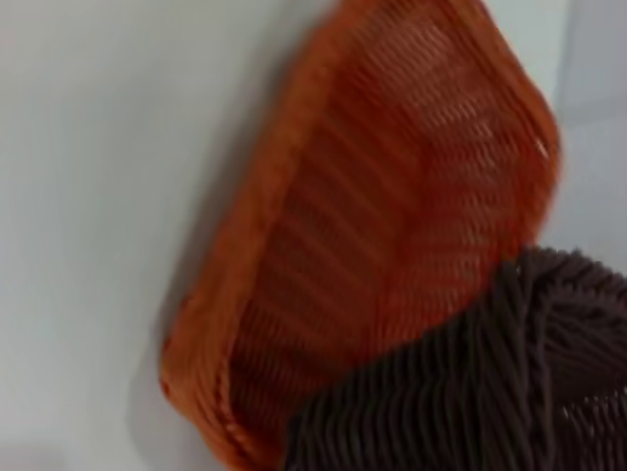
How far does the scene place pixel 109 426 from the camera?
34.4 cm

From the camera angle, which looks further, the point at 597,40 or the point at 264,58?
the point at 597,40

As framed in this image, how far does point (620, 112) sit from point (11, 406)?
0.560 meters

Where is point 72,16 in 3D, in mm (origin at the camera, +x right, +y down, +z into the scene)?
(-112, -101, 344)

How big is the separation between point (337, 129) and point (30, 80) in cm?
18.5

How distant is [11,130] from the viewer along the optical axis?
1.051 feet

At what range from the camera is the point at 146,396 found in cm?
35.8

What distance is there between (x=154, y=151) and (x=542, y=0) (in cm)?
41.1

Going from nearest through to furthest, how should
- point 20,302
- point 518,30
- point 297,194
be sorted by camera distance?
1. point 20,302
2. point 297,194
3. point 518,30

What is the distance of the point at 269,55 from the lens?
425mm

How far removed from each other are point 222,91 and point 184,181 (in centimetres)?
5.7

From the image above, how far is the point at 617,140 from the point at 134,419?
50.4 centimetres

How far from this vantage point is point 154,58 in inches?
14.68

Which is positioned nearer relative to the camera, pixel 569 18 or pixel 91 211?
pixel 91 211

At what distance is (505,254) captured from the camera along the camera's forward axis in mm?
465

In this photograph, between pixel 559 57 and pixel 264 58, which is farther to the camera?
pixel 559 57

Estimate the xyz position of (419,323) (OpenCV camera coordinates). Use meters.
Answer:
(0.066, 0.055, 0.457)

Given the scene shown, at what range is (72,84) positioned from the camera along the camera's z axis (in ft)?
1.120

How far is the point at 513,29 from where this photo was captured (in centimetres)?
59.6

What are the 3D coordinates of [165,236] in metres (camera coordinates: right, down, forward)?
(-0.074, 0.000, 0.370)

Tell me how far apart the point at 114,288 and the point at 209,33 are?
0.483 feet

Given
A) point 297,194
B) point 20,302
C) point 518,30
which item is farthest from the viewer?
point 518,30

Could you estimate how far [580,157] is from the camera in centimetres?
68.1
